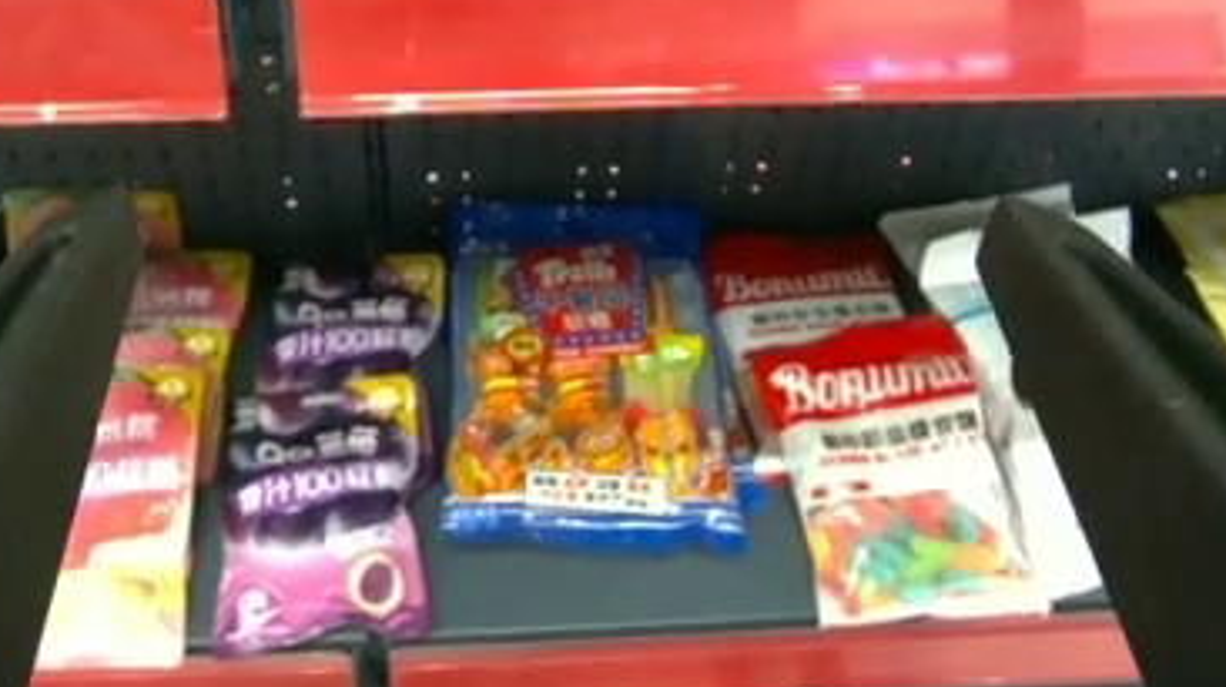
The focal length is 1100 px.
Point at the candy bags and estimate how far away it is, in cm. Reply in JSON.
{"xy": [584, 383], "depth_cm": 61.5}
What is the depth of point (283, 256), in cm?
71.4
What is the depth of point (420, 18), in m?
0.253
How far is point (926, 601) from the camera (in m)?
0.567
